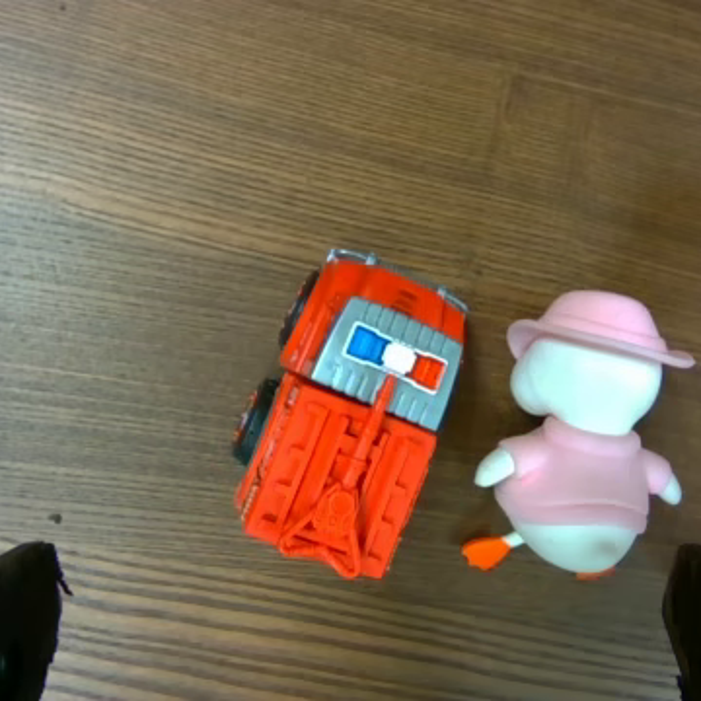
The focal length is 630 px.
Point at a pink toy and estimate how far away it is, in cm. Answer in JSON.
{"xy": [575, 476], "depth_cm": 22.0}
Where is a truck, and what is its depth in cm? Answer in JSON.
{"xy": [333, 444], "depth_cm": 18.1}
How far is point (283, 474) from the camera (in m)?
0.181
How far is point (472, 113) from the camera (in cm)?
25.7
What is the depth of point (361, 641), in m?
0.250
